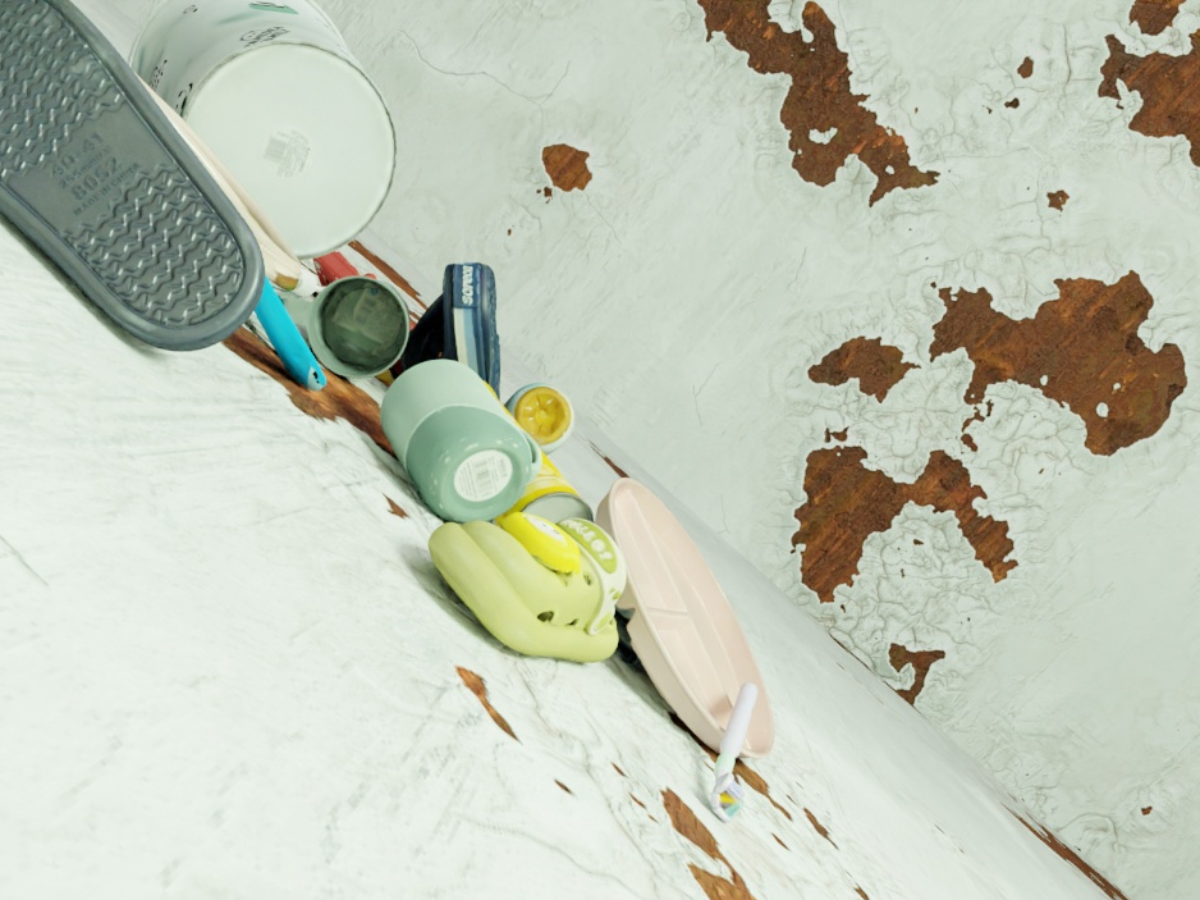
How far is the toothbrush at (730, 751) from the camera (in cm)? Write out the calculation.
Edges: (745, 683), (726, 821)
Physical size across the view ≈ 9.1 cm
Size in the image = √((745 − 726)² + (821 − 683)²) = 139 px
Focal length ≈ 1170 px
Distance = focal length × physical size ÷ size in the image = 1170 × 9.1 ÷ 139 = 76.6 cm
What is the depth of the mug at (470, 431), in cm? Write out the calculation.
Edges: (398, 375), (508, 510)
Physical size across the view ≈ 12.4 cm
Size in the image = √((508 − 398)² + (510 − 375)²) = 174 px
Distance = focal length × physical size ÷ size in the image = 1170 × 12.4 ÷ 174 = 83.4 cm
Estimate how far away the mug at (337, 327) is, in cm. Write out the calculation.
Edges: (289, 314), (409, 314)
Physical size across the view ≈ 10.3 cm
Size in the image = 409 − 289 = 120 px
Distance = focal length × physical size ÷ size in the image = 1170 × 10.3 ÷ 120 = 100.4 cm
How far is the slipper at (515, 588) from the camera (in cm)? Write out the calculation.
Edges: (434, 565), (626, 565)
Physical size across the view ≈ 11.5 cm
Size in the image = 626 − 434 = 192 px
Distance = focal length × physical size ÷ size in the image = 1170 × 11.5 ÷ 192 = 70.1 cm
